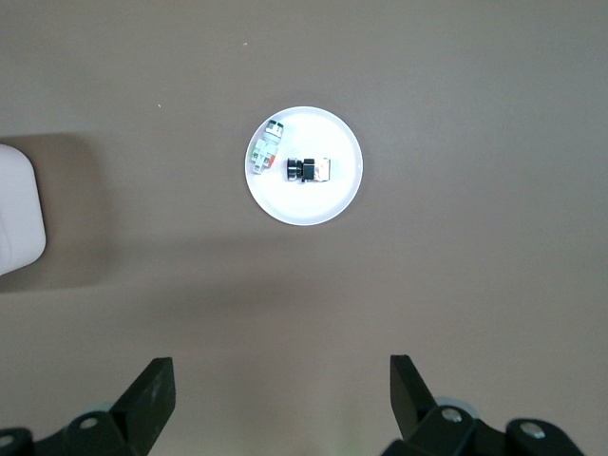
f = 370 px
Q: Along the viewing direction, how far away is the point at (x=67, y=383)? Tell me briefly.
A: In this image, the depth of the point at (x=67, y=383) is roughly 65.6 centimetres.
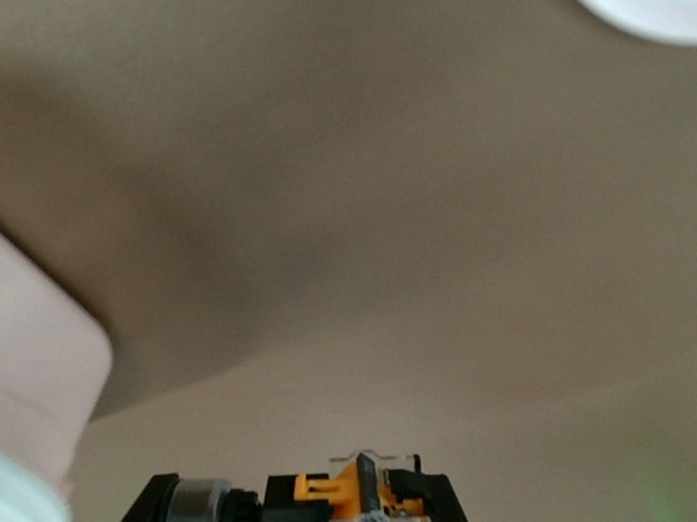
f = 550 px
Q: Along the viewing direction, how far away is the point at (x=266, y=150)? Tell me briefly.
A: In this image, the depth of the point at (x=266, y=150) is roughly 31.3 centimetres.
